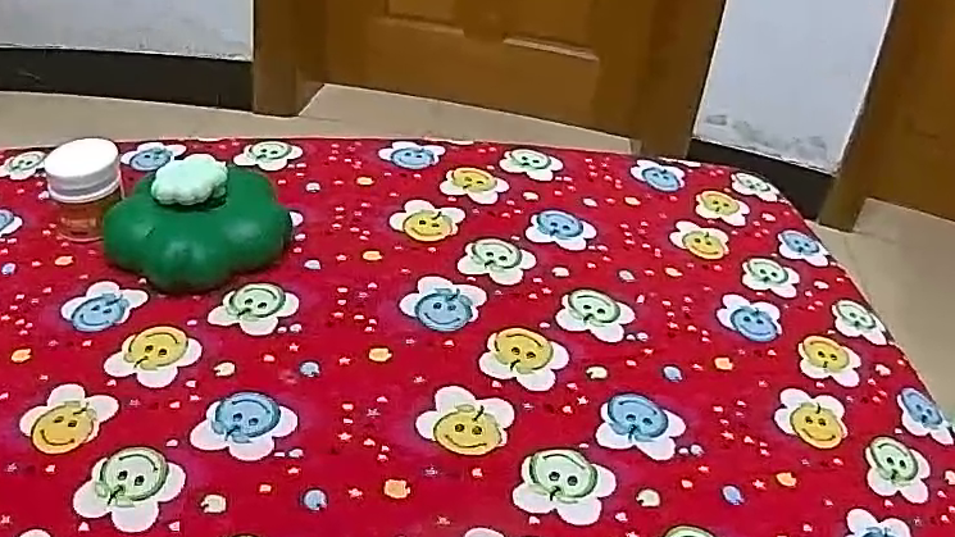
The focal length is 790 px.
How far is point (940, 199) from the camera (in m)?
1.725
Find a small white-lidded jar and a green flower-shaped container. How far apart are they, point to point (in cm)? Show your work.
Small white-lidded jar: pixel (83, 171), depth ≈ 36.6 cm
Green flower-shaped container: pixel (182, 253), depth ≈ 35.3 cm
Difference in the image plane ≈ 7.5 cm
Depth difference = 36.6 − 35.3 = 1.3 cm
Total distance = √(difference in the image plane² + depth difference²) = √(7.5² + 1.3²) = 7.6 cm
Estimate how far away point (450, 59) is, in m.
1.773
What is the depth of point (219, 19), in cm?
161.8
